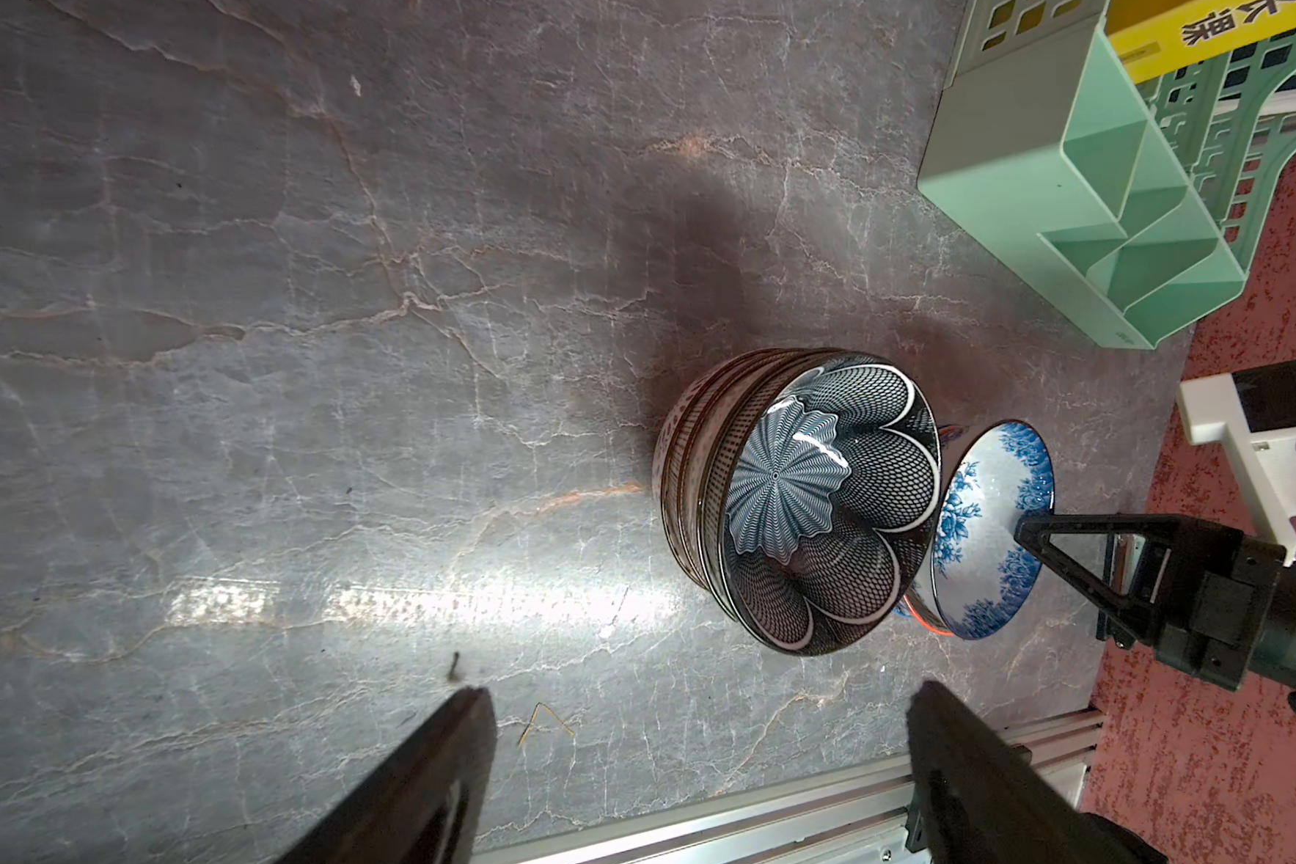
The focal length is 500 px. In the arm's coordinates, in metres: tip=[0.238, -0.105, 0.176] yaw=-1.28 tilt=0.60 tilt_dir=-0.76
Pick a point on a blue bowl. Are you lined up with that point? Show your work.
Blue bowl: pixel (983, 526)
Where the gripper would land if lowered straight down: (522, 485)
Error right in the picture ≈ 0.275 m
Error up in the picture ≈ -0.052 m
Picture right, in the arm's axes = (cos(yaw), sin(yaw)) = (cos(-1.28), sin(-1.28)) = (0.287, -0.958)
Picture up, in the arm's axes = (-sin(yaw), cos(yaw)) = (0.958, 0.287)
Move = error right × picture right + error up × picture up = 0.275 × (0.287, -0.958) + (-0.052) × (0.958, 0.287) = (0.029, -0.278) m
Target = tip + move = (0.238, -0.105) + (0.029, -0.278) = (0.267, -0.383) m
Distance to move = √(0.029² + (-0.278)²) = 0.280 m
Lined up (within 0.02 m)? 0.280 ≥ 0.02, so no
